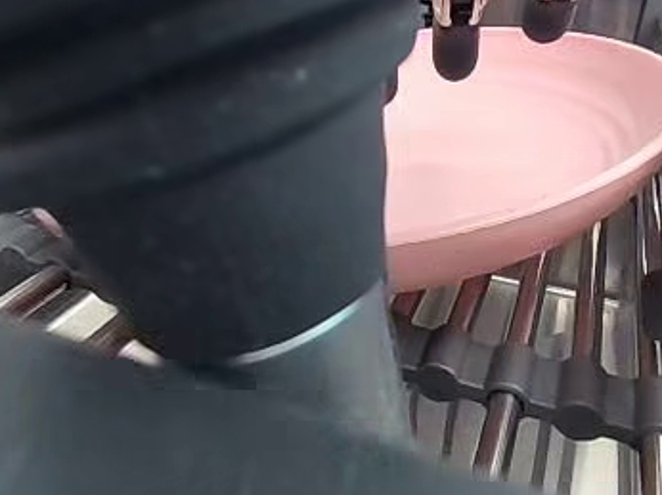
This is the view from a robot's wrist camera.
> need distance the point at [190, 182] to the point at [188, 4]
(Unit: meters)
0.014 metres
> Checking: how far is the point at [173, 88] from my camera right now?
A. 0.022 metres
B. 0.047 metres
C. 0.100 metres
B. 0.047 metres
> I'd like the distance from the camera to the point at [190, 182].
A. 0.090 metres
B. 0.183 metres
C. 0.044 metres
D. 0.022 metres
C. 0.044 metres
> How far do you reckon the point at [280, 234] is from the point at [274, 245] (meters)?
0.001 metres
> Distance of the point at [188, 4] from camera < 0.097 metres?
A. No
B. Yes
B. Yes
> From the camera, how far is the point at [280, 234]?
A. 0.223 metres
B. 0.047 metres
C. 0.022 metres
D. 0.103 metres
B. 0.047 metres
